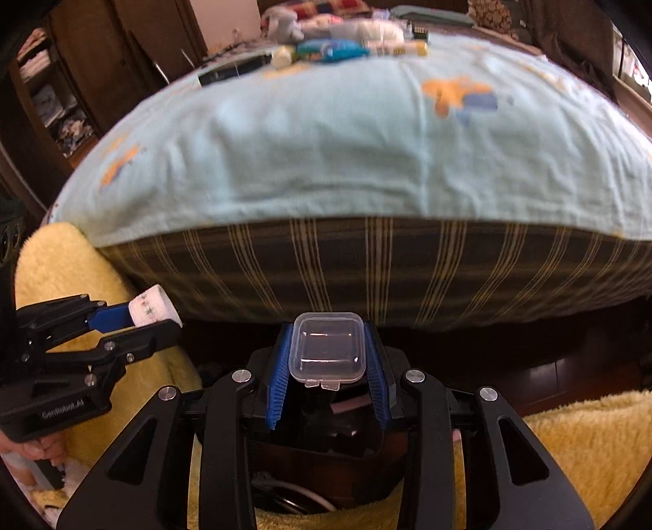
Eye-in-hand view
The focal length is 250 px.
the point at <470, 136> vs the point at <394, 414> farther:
the point at <470, 136>
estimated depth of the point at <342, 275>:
151 mm
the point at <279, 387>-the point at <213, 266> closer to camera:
the point at <279, 387>
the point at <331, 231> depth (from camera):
130 mm
